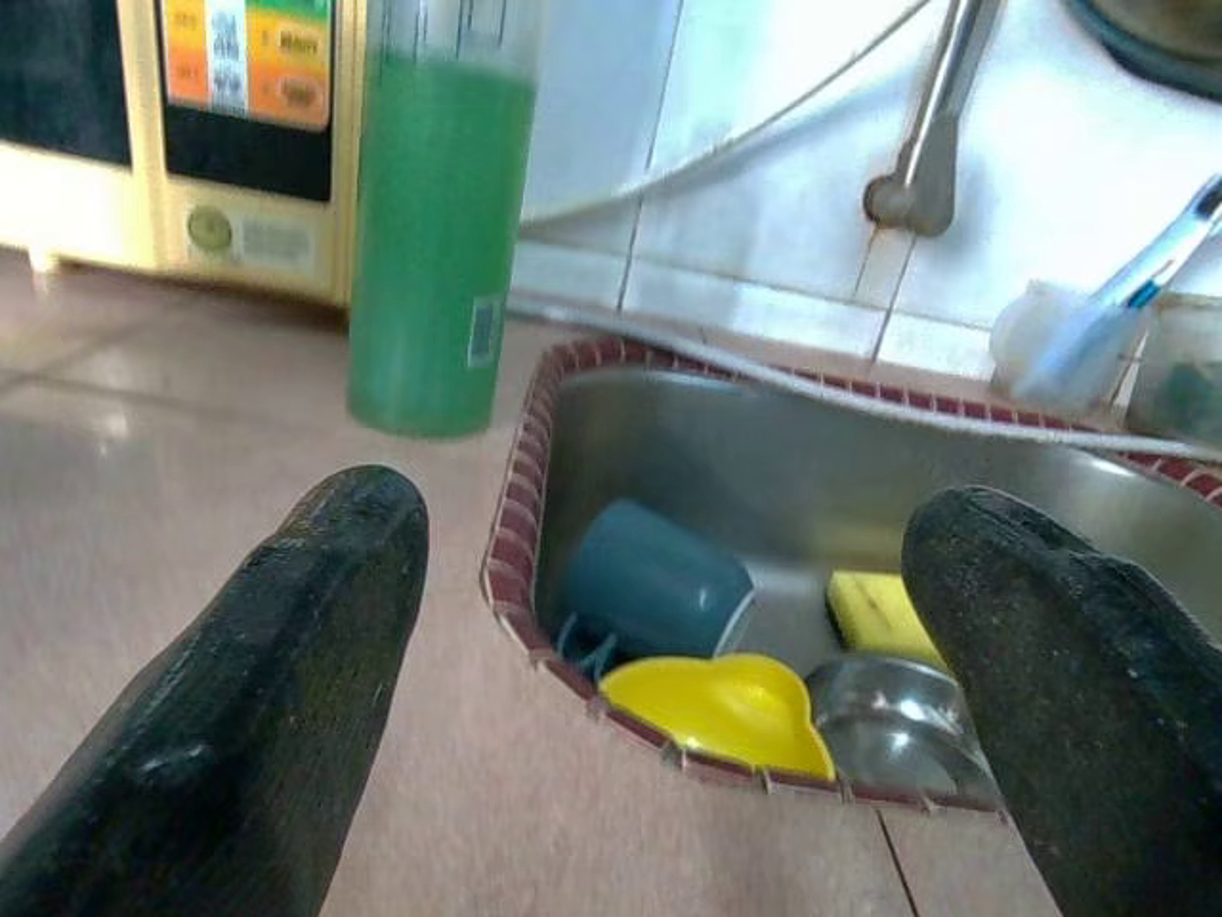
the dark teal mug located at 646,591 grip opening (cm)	9.7
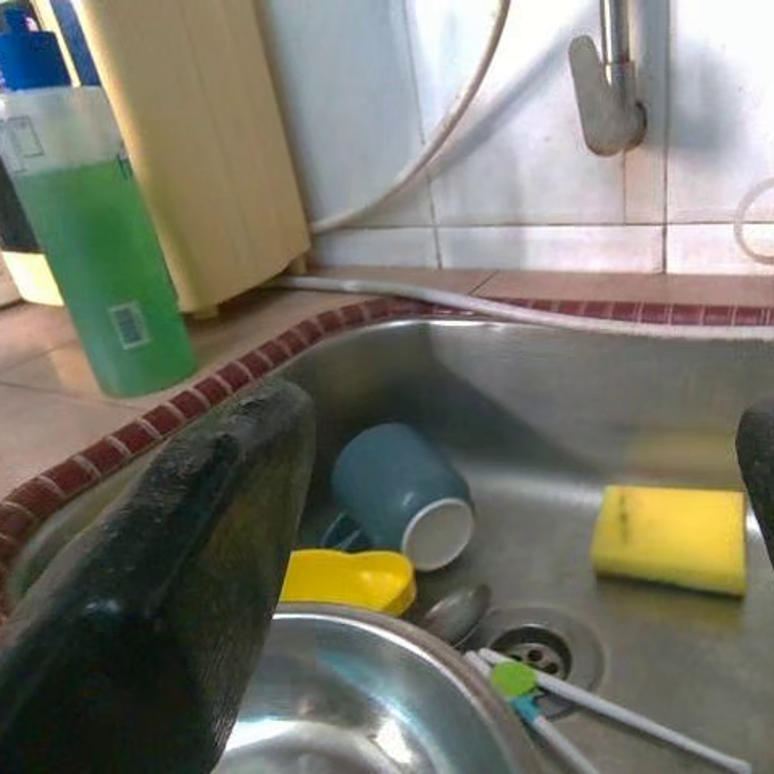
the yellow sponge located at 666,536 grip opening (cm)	6.6
